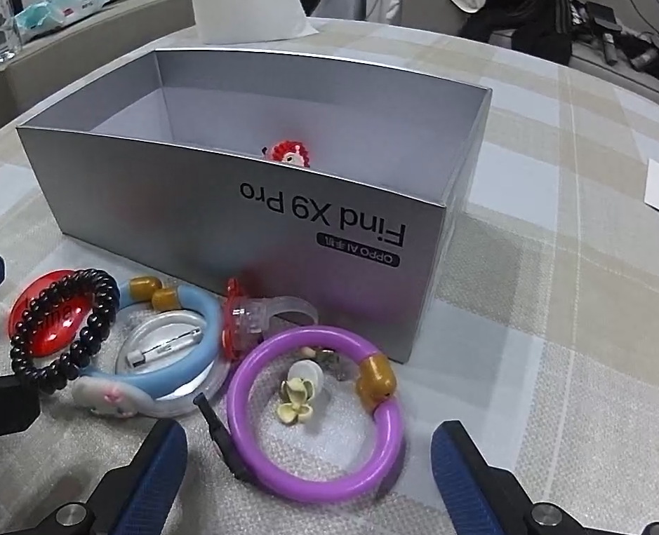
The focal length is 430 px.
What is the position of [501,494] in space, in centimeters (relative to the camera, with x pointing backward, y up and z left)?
(-7.7, -4.7, -3.7)

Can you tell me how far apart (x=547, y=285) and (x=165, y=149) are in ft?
0.511

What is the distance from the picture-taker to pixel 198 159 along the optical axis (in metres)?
0.118

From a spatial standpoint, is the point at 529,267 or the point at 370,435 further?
the point at 529,267

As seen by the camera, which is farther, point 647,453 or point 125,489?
point 647,453

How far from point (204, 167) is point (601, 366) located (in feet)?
0.511

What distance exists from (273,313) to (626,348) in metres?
0.141

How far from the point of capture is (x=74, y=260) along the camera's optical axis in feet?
0.582

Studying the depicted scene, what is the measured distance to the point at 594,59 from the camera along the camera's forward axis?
2.850ft

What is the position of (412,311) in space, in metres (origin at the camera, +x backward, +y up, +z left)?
(-0.122, -0.012, -0.024)

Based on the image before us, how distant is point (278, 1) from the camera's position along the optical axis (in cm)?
41.8

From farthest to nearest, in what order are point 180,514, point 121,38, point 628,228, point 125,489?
point 121,38, point 628,228, point 180,514, point 125,489

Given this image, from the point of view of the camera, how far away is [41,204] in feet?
0.698

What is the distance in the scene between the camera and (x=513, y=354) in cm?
14.4

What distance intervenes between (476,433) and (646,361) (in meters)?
0.089

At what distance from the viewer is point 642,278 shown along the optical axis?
0.175m

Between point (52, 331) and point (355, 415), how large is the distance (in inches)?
4.61

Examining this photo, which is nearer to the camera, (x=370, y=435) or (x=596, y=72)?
(x=370, y=435)

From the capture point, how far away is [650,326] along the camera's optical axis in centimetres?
15.3

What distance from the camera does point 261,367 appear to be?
12.8 centimetres

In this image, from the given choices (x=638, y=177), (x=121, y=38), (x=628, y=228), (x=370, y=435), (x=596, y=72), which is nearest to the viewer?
(x=370, y=435)

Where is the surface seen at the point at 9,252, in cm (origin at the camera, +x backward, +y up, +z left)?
(-18.3, 1.3, 16.8)

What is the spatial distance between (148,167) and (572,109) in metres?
0.358
